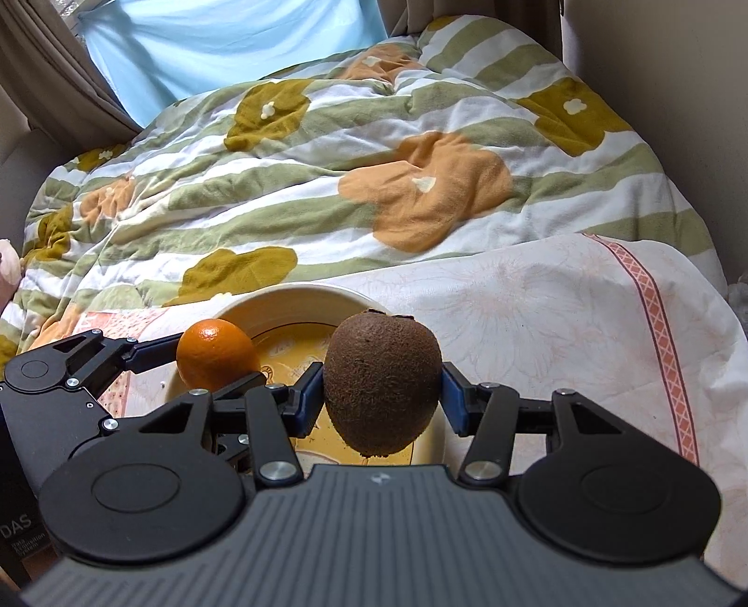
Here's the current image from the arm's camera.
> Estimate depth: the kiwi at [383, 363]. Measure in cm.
11.7 cm
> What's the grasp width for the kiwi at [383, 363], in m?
0.042 m
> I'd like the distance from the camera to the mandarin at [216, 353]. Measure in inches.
7.3 in
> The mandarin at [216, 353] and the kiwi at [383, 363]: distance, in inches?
4.6 in
